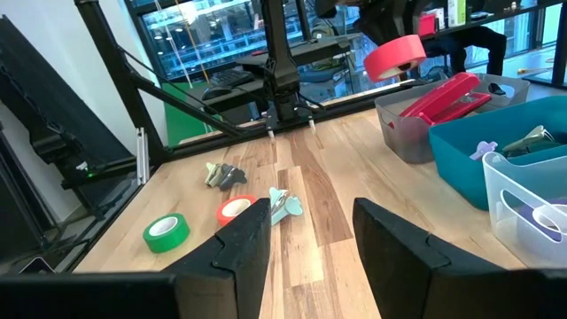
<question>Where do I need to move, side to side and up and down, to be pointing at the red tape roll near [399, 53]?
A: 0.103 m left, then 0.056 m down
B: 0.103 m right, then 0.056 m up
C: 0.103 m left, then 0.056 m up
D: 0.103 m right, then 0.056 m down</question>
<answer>B</answer>
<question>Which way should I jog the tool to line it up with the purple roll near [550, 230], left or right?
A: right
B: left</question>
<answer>A</answer>
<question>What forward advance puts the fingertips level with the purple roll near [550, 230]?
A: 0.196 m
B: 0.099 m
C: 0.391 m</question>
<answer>B</answer>
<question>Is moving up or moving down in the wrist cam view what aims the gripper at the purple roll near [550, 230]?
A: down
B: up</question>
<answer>A</answer>
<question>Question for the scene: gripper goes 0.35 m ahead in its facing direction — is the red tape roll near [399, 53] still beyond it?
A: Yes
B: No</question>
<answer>B</answer>
